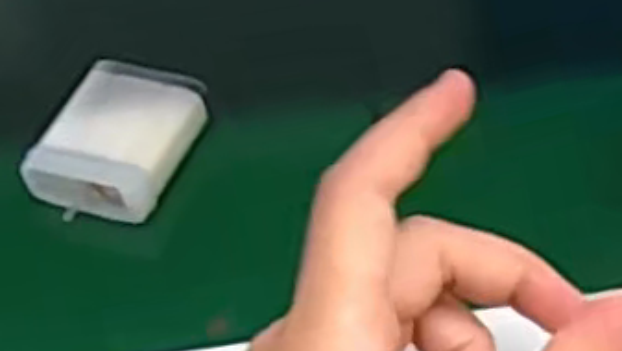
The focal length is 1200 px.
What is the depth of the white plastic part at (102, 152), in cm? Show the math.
Edges: (161, 71), (69, 219)
Actual size ≈ 5.7 cm
Size in the image = √((161 - 69)² + (219 - 71)²) = 174 px
Distance = focal length × actual size / size in the image = 1200 × 5.7 / 174 = 39.3 cm
